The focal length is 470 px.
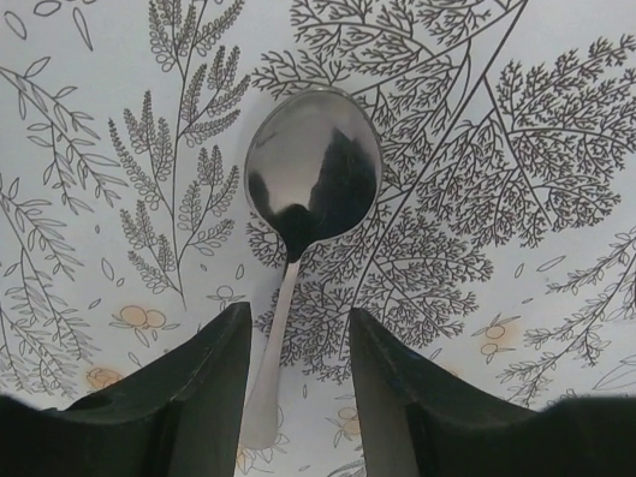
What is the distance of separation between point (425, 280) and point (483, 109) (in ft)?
0.19

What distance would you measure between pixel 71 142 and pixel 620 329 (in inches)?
7.49

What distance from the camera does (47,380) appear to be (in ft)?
0.62

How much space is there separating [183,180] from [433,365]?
86mm

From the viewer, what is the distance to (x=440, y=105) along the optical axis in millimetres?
123

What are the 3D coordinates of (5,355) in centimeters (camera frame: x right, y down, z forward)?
(-12.5, 4.7, 18.2)

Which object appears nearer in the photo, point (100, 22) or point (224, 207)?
point (100, 22)

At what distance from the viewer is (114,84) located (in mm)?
120

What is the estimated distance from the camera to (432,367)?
0.09 meters

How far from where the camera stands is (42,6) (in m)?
0.11

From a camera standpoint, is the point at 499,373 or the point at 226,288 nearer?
the point at 226,288

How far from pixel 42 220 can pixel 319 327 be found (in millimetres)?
98

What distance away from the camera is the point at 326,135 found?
120 millimetres

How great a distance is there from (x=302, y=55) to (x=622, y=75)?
0.08 meters

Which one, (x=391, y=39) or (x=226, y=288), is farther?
(x=226, y=288)

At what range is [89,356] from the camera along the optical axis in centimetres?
18.1

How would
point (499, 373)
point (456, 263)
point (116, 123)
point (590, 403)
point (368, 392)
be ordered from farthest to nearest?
point (499, 373)
point (456, 263)
point (116, 123)
point (368, 392)
point (590, 403)

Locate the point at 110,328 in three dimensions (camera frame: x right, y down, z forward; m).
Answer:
(-0.077, 0.034, 0.171)

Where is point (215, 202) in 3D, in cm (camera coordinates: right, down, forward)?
(-3.0, -1.1, 14.0)

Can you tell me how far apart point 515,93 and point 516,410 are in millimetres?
81

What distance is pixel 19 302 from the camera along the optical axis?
0.17 metres

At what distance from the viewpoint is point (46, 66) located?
0.385 feet

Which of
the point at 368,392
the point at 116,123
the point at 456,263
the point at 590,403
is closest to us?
the point at 590,403
